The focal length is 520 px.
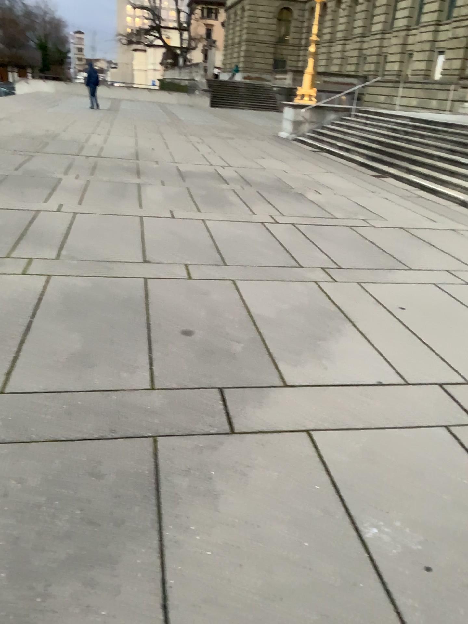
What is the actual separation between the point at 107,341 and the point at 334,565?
1.92 metres

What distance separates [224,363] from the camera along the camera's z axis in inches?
121

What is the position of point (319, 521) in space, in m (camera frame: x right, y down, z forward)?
(0.33, 0.84, 2.00)

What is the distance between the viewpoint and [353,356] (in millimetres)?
3303

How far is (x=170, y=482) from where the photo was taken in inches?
83.3

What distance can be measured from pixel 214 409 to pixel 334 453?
24.9 inches

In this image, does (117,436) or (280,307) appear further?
(280,307)

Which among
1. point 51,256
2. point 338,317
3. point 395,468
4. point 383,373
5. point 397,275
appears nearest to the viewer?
point 395,468

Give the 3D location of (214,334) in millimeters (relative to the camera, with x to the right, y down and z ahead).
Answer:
(-123, 191, 3422)

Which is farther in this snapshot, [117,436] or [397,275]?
[397,275]

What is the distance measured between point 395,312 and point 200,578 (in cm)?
284

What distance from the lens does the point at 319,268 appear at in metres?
4.87

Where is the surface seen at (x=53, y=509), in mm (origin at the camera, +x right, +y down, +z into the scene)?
(-670, 762, 1928)

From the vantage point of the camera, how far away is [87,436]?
2342mm

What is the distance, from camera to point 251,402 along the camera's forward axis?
273cm

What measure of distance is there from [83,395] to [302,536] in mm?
1321

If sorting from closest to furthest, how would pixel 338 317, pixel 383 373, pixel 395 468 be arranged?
1. pixel 395 468
2. pixel 383 373
3. pixel 338 317

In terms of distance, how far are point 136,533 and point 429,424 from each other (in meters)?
1.60

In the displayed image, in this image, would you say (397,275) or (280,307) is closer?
(280,307)

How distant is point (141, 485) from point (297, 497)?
64cm

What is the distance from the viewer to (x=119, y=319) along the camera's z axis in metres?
3.49

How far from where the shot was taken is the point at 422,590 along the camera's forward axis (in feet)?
5.75

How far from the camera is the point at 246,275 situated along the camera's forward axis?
14.8ft
